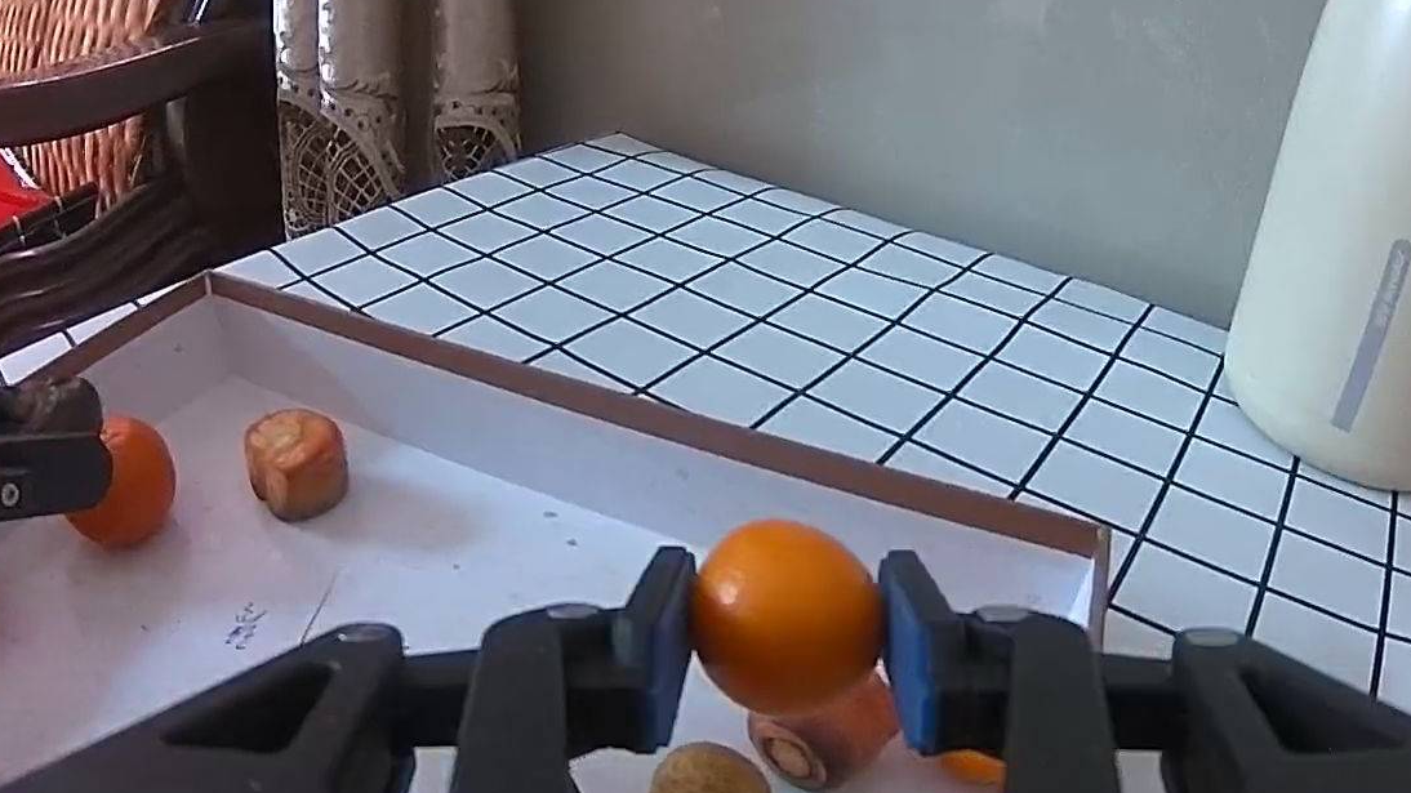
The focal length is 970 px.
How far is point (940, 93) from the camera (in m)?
0.543
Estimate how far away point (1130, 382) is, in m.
0.414
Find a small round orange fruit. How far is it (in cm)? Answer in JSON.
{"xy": [786, 611], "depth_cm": 12.6}
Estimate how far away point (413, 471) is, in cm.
31.0
